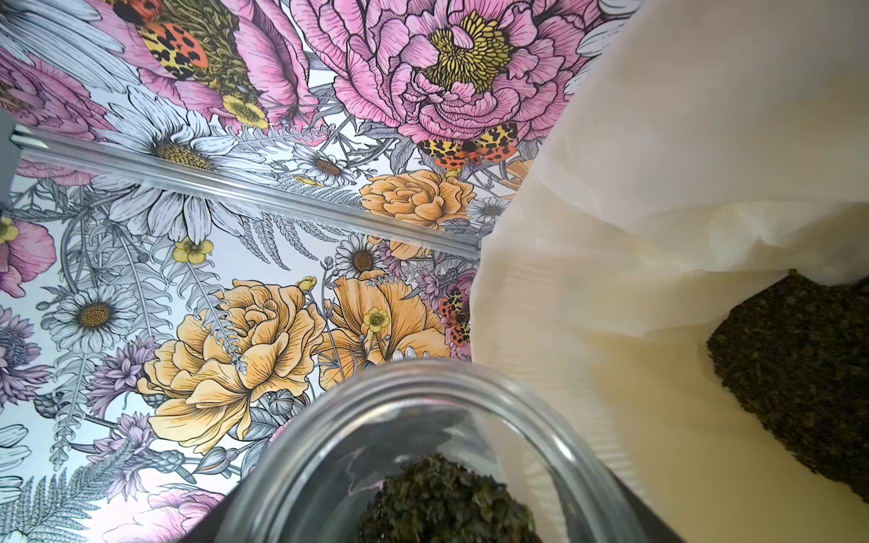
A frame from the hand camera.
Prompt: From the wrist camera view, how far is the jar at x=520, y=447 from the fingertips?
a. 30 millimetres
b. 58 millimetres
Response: a

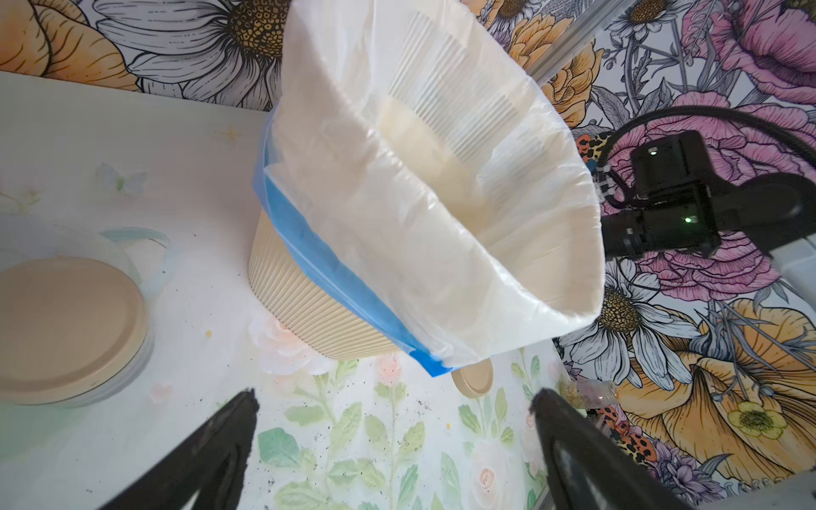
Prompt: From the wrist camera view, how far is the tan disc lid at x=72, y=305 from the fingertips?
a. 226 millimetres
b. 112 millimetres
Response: a

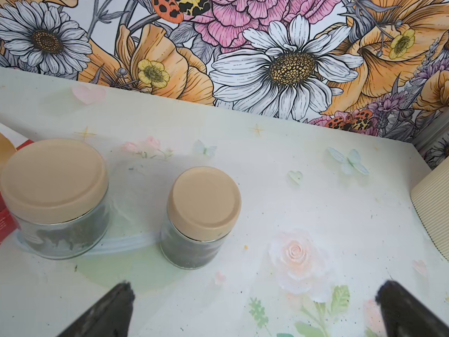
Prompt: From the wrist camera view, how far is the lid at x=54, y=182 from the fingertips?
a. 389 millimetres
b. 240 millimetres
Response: b

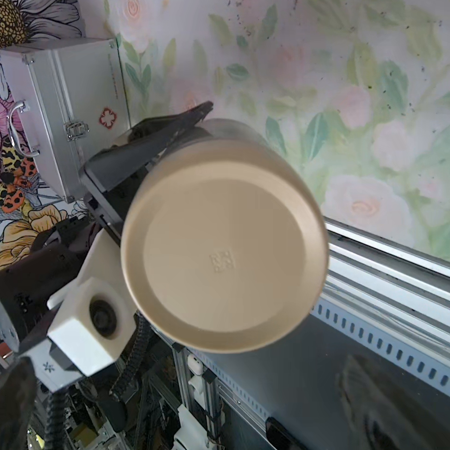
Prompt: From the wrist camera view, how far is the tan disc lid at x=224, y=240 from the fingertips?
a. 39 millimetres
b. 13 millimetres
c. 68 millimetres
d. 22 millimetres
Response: a

